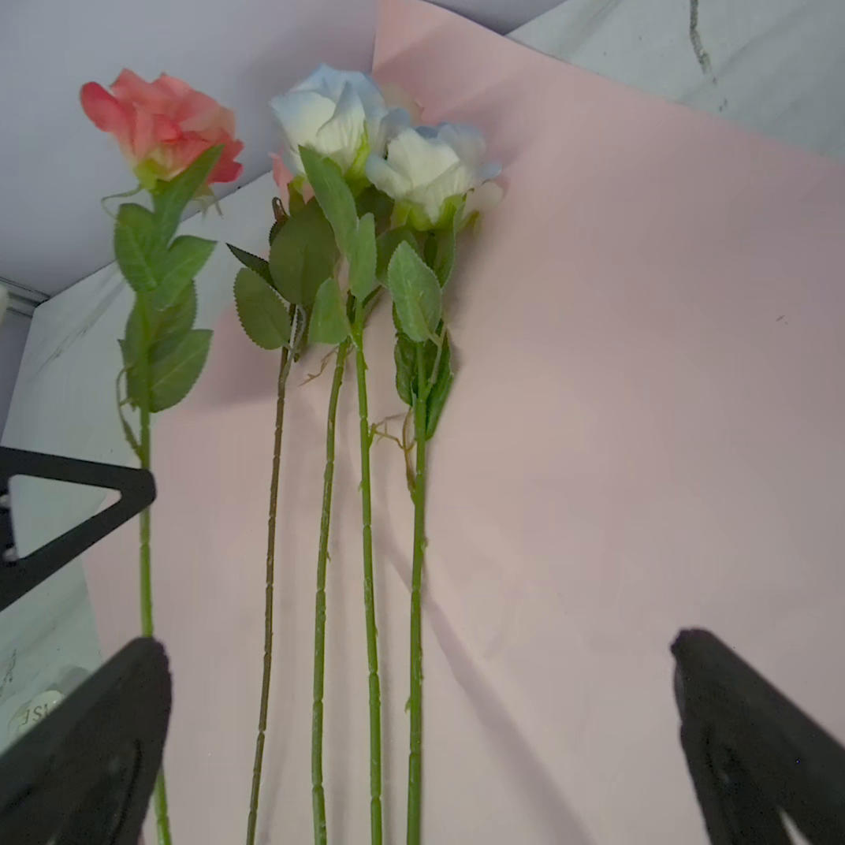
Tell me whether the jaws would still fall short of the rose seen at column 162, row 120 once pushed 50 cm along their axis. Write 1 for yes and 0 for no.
0
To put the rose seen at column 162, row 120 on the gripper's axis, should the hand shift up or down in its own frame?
In the tool frame, pointing straight at the rose seen at column 162, row 120 requires the gripper to move up.
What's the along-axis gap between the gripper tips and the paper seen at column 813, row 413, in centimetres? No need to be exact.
Roughly 11 cm.
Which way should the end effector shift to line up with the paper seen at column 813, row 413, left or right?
Right, as far as I can tell.
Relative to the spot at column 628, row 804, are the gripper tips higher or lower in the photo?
In the photo, the gripper tips appear higher than the spot at column 628, row 804.
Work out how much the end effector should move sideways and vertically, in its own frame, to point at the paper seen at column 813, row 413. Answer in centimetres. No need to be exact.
Move the gripper 16 cm right and 2 cm down.
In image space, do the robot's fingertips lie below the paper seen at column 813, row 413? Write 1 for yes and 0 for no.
1.
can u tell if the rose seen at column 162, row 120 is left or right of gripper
Looks like left.
